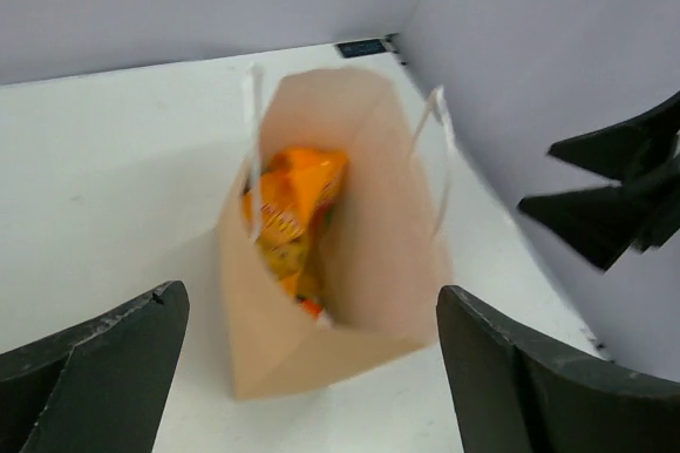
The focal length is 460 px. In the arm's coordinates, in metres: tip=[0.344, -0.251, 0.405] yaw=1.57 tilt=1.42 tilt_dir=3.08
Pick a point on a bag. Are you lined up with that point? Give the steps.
Bag: at (383, 249)
Going straight down, the gripper lands at: (176, 437)
Offset right in the image ≈ 0.135 m
Offset up in the image ≈ 0.141 m
Image right, in the arm's axes = (cos(yaw), sin(yaw)) = (cos(1.57), sin(1.57)) = (0.001, 1.000)
Image up, in the arm's axes = (-sin(yaw), cos(yaw)) = (-1.000, 0.001)
Move = offset right × image right + offset up × image up = 0.135 × (0.001, 1.000) + 0.141 × (-1.000, 0.001) = (-0.141, 0.135) m
New position = tip + move = (0.344, -0.251) + (-0.141, 0.135) = (0.203, -0.116) m
Length of the move = √((-0.141)² + 0.135²) = 0.195 m
Lined up (within 0.02 m)? 0.195 ≥ 0.02, so no
